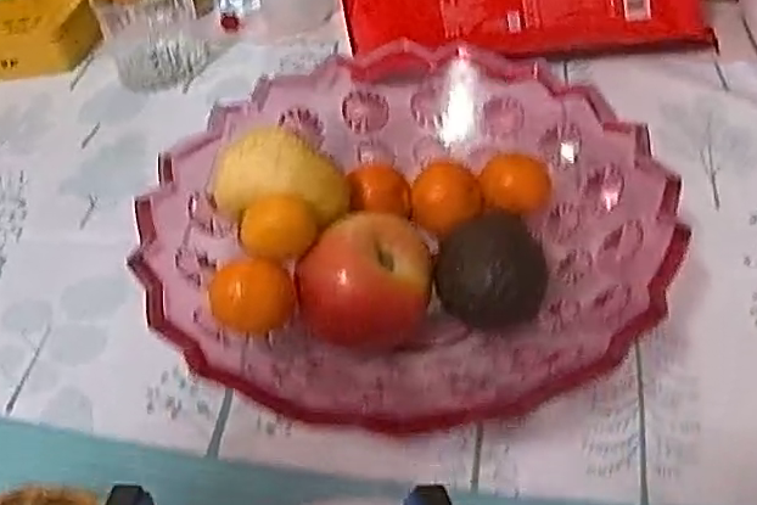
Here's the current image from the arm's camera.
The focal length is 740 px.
1. In the camera's image, would moving the small orange fruit @ (250,293) straight to the right head it toward the avocado?
yes
2. Reading the image from its left edge, does the avocado come later than the apple?
yes
3. If the column index for the small orange fruit @ (250,293) were accidentally copied from the apple, would it be too large or too small, with columns numbered left to right?
too large
